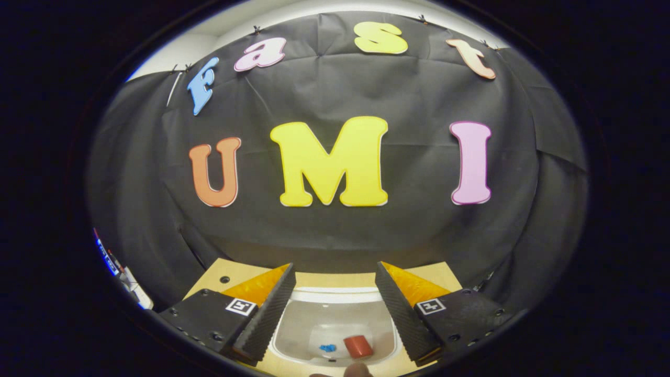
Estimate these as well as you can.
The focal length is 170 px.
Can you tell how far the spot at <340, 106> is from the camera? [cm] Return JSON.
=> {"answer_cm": 40.6}
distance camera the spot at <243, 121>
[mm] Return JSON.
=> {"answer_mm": 459}
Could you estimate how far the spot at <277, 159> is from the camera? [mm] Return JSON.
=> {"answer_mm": 487}
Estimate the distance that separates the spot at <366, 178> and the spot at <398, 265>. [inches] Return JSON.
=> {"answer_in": 15.2}
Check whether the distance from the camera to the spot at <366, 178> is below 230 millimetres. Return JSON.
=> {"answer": false}
